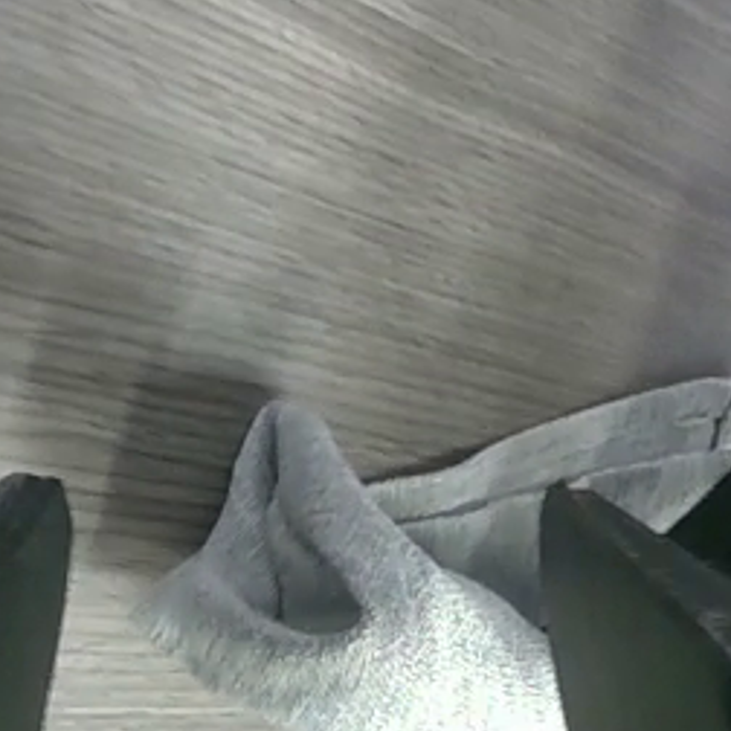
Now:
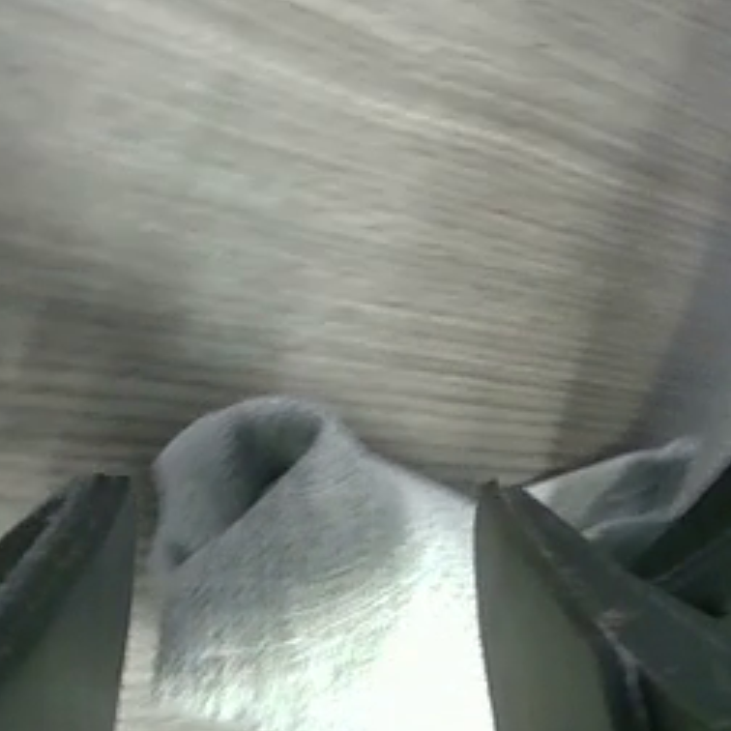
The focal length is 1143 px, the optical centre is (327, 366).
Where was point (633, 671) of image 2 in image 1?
on the gripper
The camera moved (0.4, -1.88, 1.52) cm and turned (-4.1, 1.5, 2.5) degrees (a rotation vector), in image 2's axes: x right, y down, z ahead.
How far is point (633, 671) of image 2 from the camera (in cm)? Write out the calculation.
Same point in image 1: it moves with the camera, so can't triangulate
Depth ~ 8.2 cm
